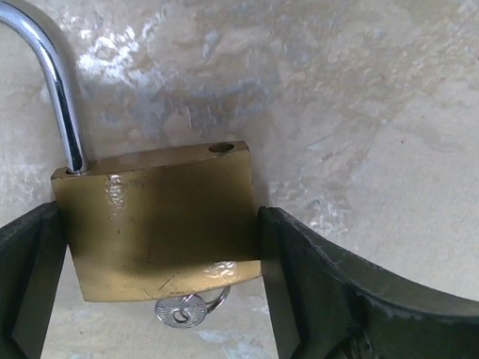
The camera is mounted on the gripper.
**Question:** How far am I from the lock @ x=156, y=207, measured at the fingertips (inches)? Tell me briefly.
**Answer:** Measured from the fingertips, the lock @ x=156, y=207 is 0.7in away.

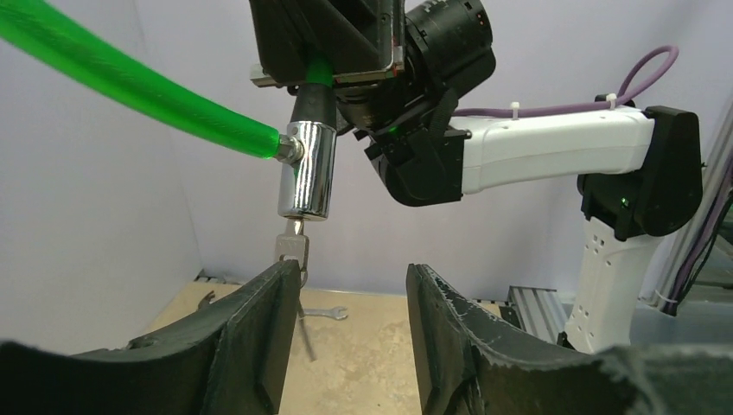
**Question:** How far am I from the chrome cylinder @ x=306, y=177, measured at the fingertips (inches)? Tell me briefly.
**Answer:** Measured from the fingertips, the chrome cylinder @ x=306, y=177 is 1.6in away.

